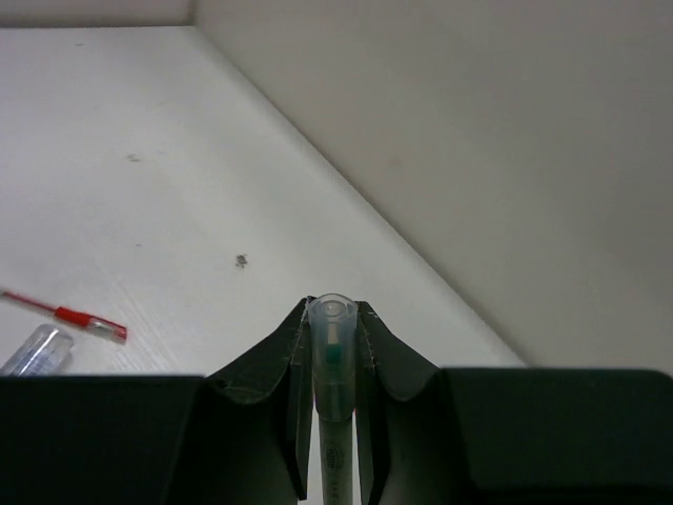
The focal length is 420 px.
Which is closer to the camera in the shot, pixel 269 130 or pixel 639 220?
pixel 639 220

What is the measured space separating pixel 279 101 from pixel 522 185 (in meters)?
0.44

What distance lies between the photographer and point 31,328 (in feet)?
1.19

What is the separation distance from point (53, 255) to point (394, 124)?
0.46 m

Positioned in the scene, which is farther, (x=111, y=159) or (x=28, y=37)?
(x=28, y=37)

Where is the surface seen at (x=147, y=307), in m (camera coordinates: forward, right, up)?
(0.419, -0.188, -0.058)

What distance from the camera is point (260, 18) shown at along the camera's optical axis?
70.6cm

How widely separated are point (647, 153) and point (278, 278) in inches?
16.82

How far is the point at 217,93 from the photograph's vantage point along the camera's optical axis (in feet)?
2.26

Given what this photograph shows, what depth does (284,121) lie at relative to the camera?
28.48 inches

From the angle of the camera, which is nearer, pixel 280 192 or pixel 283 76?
pixel 280 192

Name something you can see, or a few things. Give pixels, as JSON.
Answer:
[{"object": "clear pen", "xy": [334, 421]}]

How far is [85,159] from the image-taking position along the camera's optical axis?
494mm

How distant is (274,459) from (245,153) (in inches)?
23.92

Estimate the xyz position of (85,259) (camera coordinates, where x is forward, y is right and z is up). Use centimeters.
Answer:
(42.0, -25.3, -0.9)

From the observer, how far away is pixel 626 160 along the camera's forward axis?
1.448ft

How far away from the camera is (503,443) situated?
3.0 centimetres

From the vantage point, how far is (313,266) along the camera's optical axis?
1.810 ft
